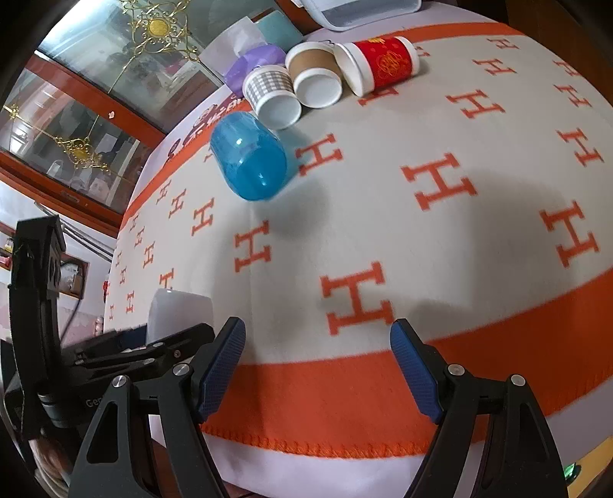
In three-dimensional space, how far apart are the point at 303,68 and the point at 351,386? Round it.

about 32 centimeters

Find the distance between the orange H-patterned cloth @ 440,238 and the camera. Round it.

about 14 centimeters

Depth reading at the blue translucent cup? Round it.

about 19 centimeters

